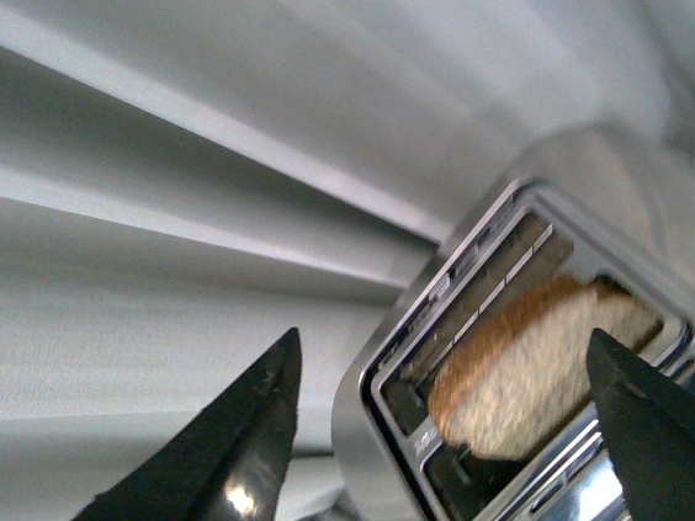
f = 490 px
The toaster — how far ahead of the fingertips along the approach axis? 5.1 inches
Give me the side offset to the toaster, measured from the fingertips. right: 3.4 inches
